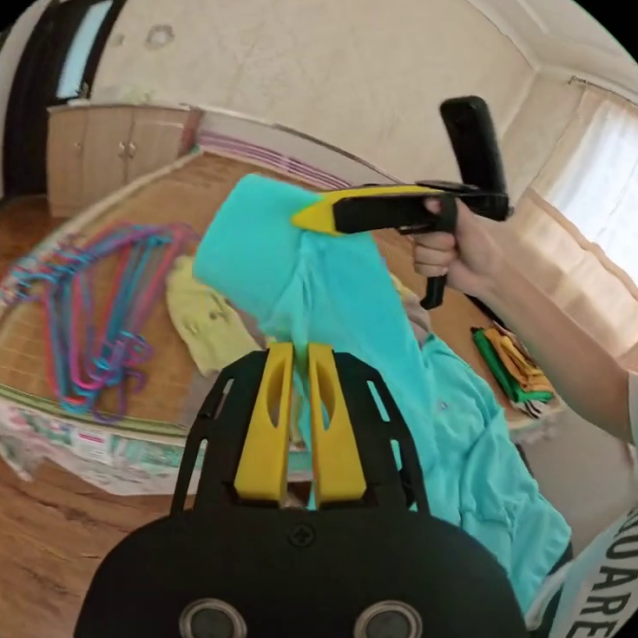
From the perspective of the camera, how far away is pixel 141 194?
0.81 meters

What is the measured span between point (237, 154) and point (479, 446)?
2497 mm

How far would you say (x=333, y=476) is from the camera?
61 mm

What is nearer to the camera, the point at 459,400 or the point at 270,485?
the point at 270,485

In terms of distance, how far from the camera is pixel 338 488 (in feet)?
0.19

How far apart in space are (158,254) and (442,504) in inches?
32.79

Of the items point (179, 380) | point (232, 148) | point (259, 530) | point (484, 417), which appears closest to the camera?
point (259, 530)

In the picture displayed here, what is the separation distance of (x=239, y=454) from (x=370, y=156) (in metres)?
2.64

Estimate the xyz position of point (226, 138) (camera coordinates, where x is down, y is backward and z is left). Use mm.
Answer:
(-1615, -1741, 783)

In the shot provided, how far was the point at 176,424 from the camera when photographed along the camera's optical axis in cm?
31.7

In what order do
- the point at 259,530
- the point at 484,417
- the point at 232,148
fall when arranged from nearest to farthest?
the point at 259,530 → the point at 484,417 → the point at 232,148

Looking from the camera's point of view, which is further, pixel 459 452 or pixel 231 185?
pixel 231 185

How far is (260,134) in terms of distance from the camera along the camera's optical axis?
5.852ft

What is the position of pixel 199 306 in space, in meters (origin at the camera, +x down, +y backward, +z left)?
(-0.029, -0.467, 0.246)

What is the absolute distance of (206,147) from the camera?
5.684 feet

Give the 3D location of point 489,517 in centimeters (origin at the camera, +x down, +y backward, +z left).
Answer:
(37.2, -30.2, -34.4)

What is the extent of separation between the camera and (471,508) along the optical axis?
1.033 feet

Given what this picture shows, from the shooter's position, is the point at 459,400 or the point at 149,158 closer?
the point at 459,400

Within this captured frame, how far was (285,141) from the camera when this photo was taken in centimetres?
187.0

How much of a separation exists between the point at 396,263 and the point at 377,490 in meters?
1.43

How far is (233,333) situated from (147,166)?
6.205 feet

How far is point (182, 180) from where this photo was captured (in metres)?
1.08

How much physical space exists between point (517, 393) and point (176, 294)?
1271mm
